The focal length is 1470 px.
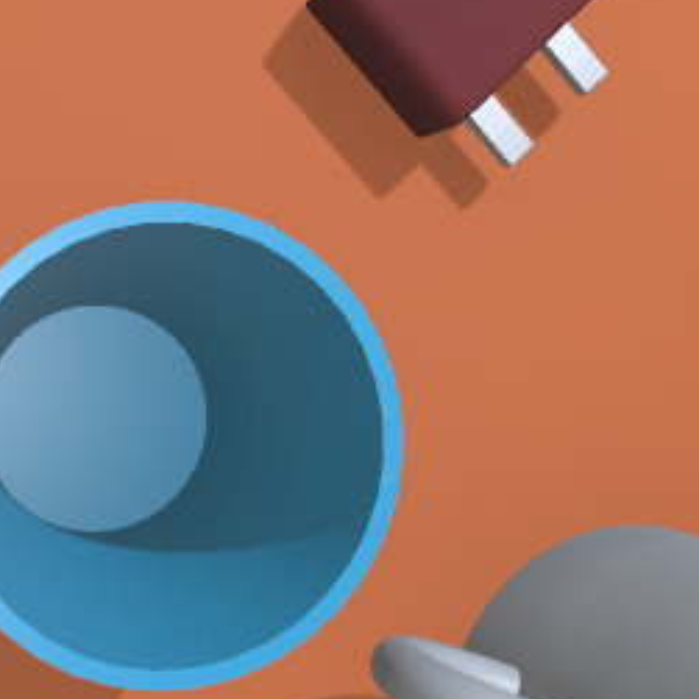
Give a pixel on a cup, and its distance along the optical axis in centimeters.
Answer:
[162,446], 28.6 centimeters

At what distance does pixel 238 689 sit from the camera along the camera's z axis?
0.968 ft

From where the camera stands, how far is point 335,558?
8.86 inches

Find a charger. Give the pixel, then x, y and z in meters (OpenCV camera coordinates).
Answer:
(463,4), at (0.021, -0.065, 0.282)

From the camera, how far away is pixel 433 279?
307 mm

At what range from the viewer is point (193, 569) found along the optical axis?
0.253 m
